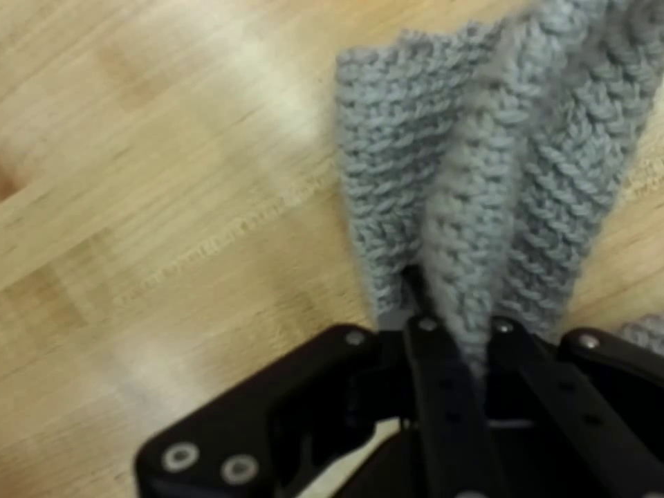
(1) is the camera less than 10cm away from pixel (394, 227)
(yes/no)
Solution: no
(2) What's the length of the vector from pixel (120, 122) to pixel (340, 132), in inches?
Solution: about 3in
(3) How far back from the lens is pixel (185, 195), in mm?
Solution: about 176mm
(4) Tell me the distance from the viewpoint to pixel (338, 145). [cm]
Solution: about 16cm
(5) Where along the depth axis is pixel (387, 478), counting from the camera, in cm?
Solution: about 8cm
